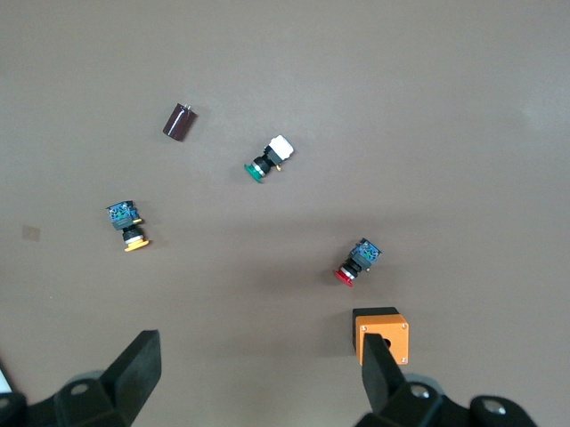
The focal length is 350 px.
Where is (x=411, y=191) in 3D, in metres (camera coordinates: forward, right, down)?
(0.568, 0.204, -0.038)

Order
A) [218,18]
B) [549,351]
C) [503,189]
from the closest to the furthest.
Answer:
[218,18]
[503,189]
[549,351]

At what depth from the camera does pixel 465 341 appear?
606 mm

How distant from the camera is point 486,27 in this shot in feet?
1.737

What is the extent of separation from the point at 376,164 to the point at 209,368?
0.460 meters

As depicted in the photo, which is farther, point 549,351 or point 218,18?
point 549,351

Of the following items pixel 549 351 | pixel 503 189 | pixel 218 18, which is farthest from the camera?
pixel 549 351

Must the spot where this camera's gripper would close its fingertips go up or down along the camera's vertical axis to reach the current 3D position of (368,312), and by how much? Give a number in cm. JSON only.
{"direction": "down", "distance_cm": 10.9}

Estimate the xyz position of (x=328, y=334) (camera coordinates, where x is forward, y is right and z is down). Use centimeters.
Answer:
(60.5, 7.2, 21.1)

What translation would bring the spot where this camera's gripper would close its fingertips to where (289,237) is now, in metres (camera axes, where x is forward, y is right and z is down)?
(0.415, 0.015, -0.021)

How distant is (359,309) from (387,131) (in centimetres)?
30.4

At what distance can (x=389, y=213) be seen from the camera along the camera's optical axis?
57.3 cm

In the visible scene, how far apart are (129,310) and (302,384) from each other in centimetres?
33.4

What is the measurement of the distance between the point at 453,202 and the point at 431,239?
72 millimetres

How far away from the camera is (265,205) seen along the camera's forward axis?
57.1cm

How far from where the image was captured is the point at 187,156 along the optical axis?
0.559 meters

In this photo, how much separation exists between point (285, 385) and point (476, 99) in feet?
1.921

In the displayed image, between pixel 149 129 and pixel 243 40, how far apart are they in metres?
0.205

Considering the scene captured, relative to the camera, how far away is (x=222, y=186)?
56.6 cm

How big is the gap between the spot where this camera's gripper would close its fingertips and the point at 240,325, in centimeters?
46.4

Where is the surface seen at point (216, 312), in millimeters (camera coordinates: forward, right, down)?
(599, -122, 170)

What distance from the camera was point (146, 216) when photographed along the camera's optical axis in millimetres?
574

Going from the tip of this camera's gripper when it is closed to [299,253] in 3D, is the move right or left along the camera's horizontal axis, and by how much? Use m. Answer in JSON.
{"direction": "right", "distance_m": 0.032}

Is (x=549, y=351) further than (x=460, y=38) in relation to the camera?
Yes

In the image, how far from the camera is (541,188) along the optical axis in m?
0.567

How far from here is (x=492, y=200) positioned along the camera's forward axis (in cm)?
57.0
